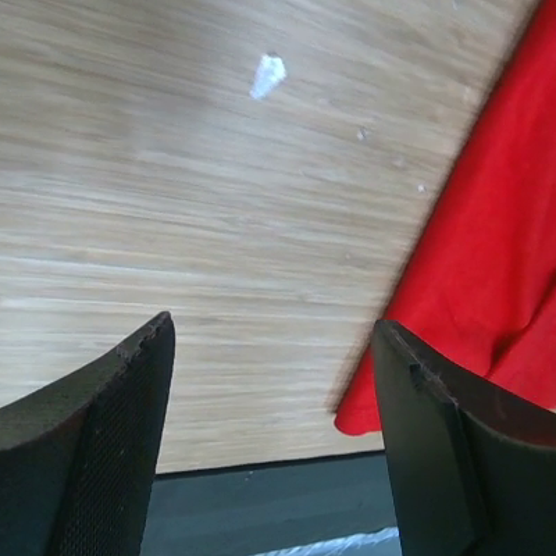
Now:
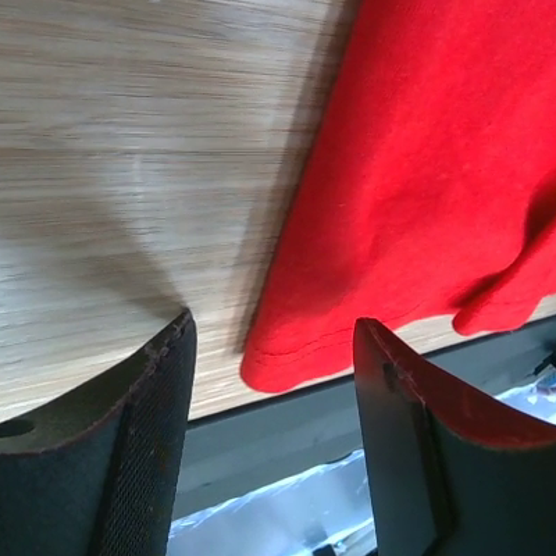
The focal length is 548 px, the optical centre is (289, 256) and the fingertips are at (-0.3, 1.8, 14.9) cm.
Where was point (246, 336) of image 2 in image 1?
[344, 395]
